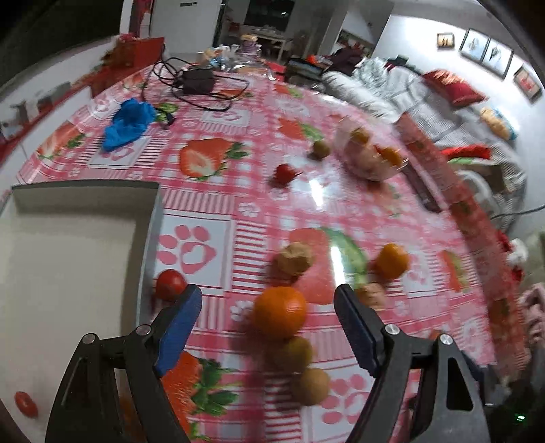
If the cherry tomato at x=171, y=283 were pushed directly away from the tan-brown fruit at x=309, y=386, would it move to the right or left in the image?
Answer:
left
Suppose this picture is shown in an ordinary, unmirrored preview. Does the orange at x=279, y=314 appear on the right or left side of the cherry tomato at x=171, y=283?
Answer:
right
